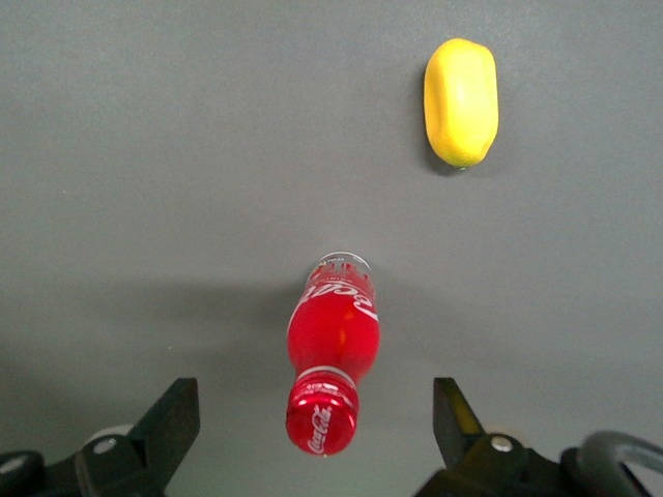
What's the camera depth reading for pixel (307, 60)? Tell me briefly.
Pixel (307, 60) lies at roughly 29.4 cm from the camera.
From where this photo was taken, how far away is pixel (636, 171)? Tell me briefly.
Pixel (636, 171) has a depth from the camera of 30.4 cm.
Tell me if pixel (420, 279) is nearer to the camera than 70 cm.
yes
